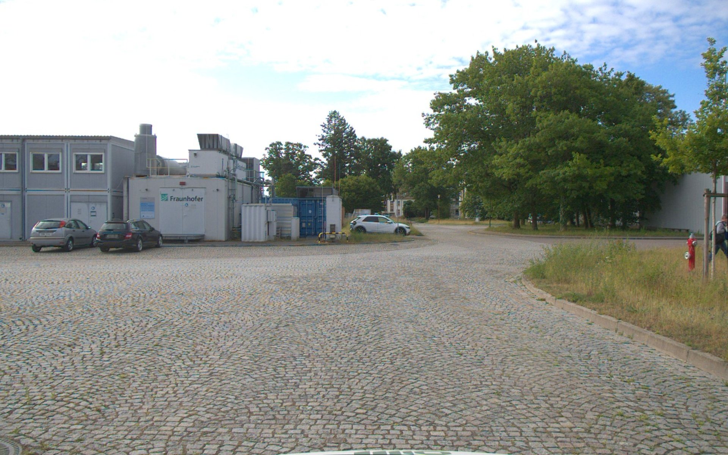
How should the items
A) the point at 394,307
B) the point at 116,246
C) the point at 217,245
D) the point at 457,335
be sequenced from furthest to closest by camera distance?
the point at 217,245
the point at 116,246
the point at 394,307
the point at 457,335

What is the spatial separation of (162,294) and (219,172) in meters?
24.7

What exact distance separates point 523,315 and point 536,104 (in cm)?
4193

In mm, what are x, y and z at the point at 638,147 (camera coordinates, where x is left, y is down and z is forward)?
(-22157, -6018, 50473)

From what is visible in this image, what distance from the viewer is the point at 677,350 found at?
7.51 m

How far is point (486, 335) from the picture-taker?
8.34 m

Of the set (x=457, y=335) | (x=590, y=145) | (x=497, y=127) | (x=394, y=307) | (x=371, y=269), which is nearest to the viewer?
(x=457, y=335)

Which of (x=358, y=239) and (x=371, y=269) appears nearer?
(x=371, y=269)

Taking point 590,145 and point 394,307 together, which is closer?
point 394,307

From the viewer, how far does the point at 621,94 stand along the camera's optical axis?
51.3m

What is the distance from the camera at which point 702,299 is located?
33.9ft

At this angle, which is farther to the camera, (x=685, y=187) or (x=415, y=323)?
(x=685, y=187)

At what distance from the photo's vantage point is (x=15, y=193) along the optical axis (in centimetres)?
3511

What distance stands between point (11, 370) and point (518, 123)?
55.2 m

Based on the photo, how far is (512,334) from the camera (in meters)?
8.46

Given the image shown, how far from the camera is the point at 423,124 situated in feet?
211

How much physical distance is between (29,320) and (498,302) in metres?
8.22

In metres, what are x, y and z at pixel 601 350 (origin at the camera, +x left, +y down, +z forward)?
(-2.83, 1.48, 7.49)

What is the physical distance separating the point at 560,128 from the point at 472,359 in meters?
41.5

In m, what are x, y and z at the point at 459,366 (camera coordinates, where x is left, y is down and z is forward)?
(-0.97, 1.47, 6.61)

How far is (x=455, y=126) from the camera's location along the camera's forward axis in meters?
55.7

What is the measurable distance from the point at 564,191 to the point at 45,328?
157ft

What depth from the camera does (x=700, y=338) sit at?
7.68 meters
